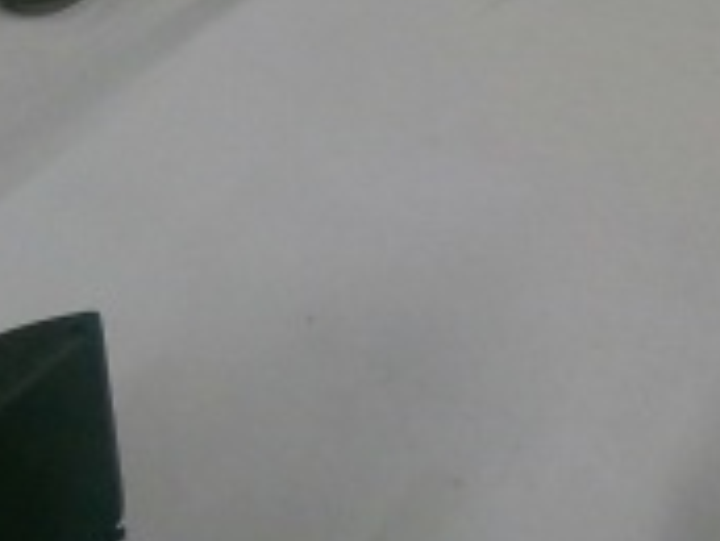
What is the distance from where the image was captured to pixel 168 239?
0.571ft

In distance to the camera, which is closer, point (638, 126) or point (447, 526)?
point (447, 526)

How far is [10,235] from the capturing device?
0.175 m

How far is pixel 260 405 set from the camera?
0.151 meters

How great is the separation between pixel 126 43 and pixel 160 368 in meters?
0.088

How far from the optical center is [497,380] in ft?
0.505

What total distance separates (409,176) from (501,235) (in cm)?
2.3

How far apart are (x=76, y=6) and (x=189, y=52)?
31 mm

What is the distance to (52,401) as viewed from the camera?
0.252 ft

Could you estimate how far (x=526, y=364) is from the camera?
0.156 metres

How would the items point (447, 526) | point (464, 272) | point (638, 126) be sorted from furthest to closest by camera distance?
1. point (638, 126)
2. point (464, 272)
3. point (447, 526)

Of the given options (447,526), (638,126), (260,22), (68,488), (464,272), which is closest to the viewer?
(68,488)

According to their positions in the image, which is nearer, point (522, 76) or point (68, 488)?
point (68, 488)

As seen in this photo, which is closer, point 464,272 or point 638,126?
point 464,272

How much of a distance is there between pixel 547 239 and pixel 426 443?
0.051 m

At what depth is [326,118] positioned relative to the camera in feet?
0.640

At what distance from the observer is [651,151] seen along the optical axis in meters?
0.190

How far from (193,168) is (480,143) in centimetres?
5.9

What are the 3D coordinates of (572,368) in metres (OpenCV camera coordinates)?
(0.038, 0.017, 0.155)

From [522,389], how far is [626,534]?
3.0 centimetres

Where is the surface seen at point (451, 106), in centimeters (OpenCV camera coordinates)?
(2.1, -3.6, 19.8)

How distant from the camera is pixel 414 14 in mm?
219

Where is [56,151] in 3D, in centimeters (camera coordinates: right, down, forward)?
(-5.9, -2.4, 18.8)
